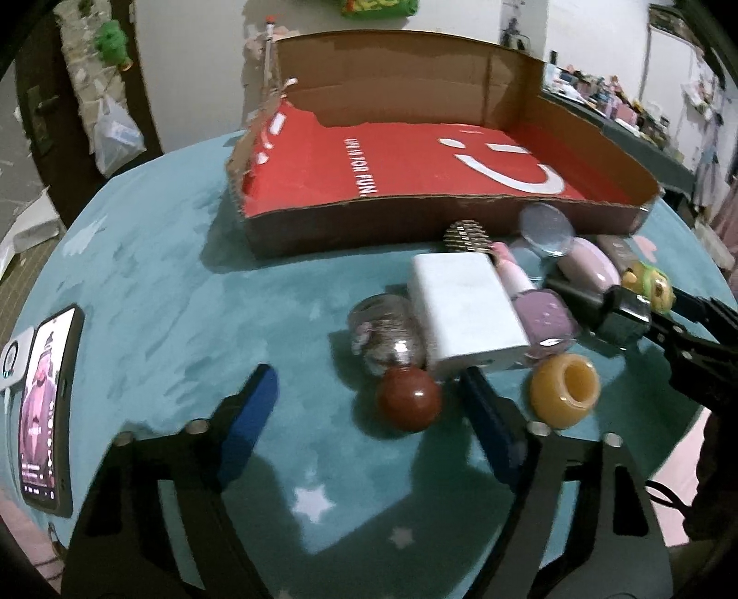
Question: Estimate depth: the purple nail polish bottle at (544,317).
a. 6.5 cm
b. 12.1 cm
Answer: b

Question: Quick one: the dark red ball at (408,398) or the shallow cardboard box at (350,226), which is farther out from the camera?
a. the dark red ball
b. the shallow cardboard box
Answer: b

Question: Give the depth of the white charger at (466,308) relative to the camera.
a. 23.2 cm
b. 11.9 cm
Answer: b

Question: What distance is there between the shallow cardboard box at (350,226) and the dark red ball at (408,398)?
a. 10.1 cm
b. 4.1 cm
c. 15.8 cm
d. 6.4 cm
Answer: a

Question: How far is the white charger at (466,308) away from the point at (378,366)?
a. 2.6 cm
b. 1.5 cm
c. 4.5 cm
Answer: c

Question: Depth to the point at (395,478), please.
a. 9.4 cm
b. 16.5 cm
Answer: a

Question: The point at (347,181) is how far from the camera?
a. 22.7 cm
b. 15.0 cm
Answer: a

